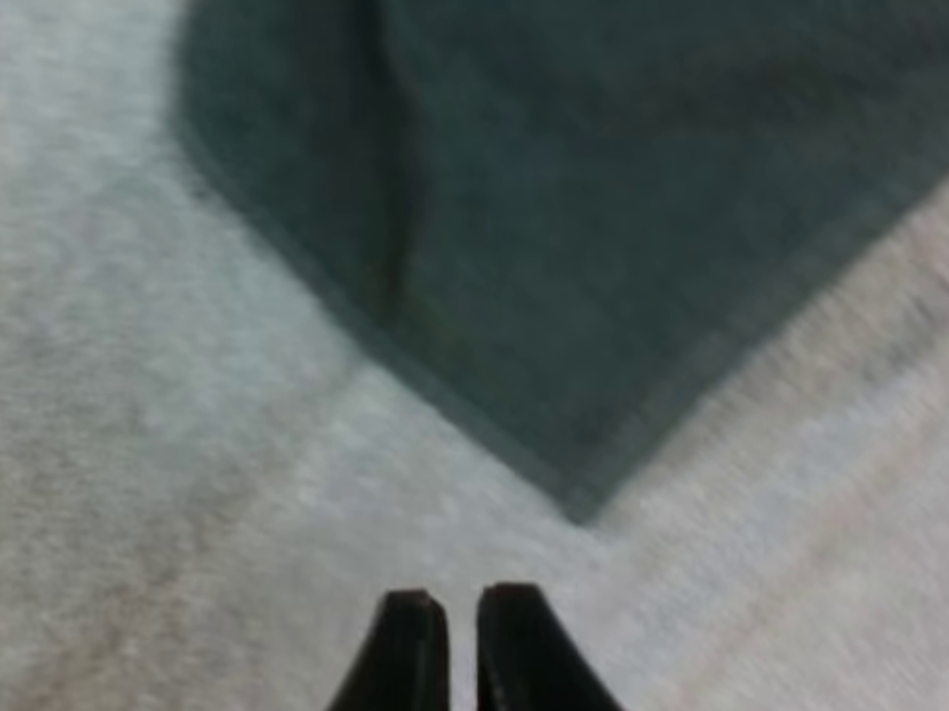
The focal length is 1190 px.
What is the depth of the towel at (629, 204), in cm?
33.0
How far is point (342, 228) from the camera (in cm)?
32.3
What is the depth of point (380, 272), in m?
0.323
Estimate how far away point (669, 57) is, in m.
0.332
